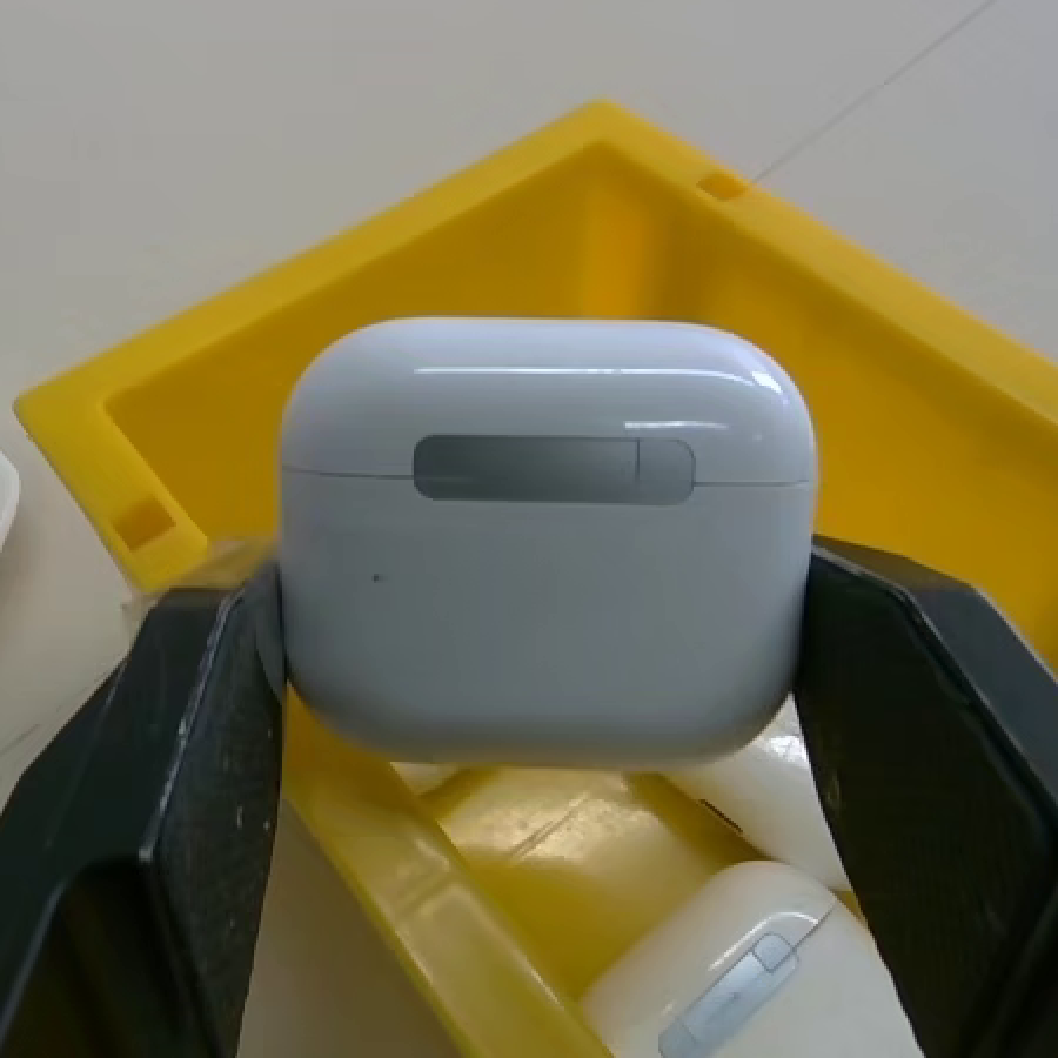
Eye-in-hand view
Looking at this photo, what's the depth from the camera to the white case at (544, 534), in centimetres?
8.3 centimetres from the camera.

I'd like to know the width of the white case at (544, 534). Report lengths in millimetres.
That'd be about 49 millimetres.

